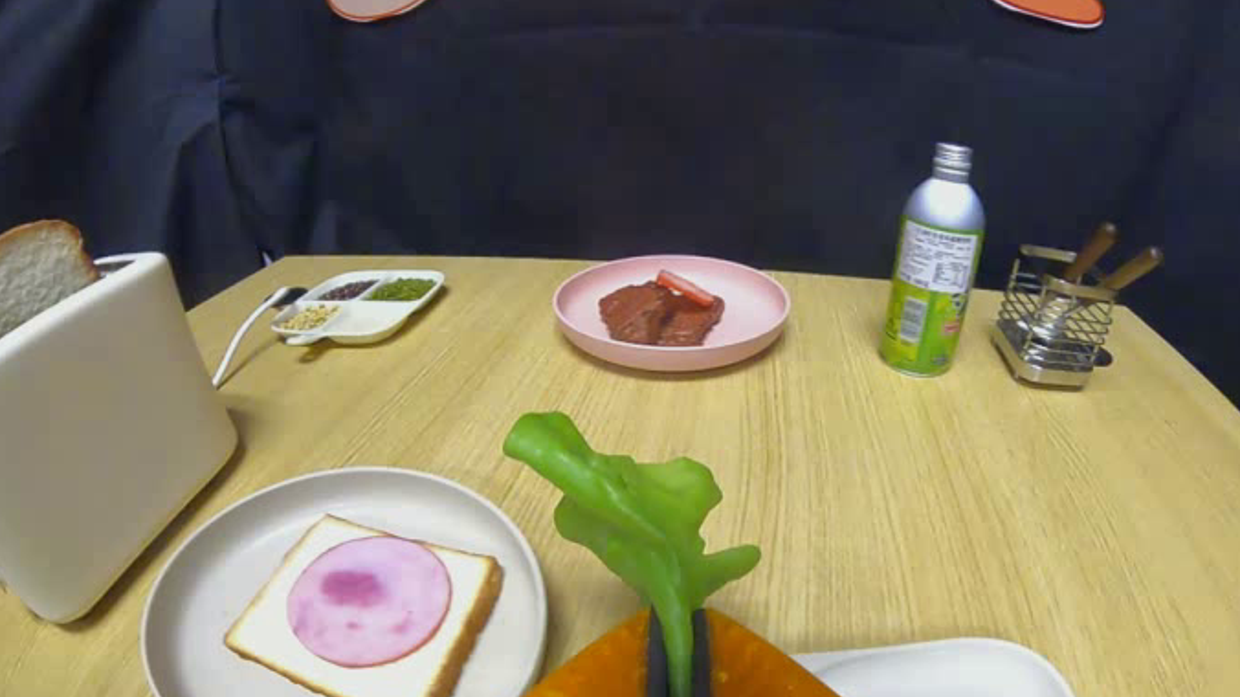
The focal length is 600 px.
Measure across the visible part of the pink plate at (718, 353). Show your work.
Actual size ~ 21.4 cm
Edge pixels: (556, 313), (787, 313)
Apparent size = 787 - 556 = 231 px
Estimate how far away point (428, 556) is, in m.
0.244
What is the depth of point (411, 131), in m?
0.784
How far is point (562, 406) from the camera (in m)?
0.429
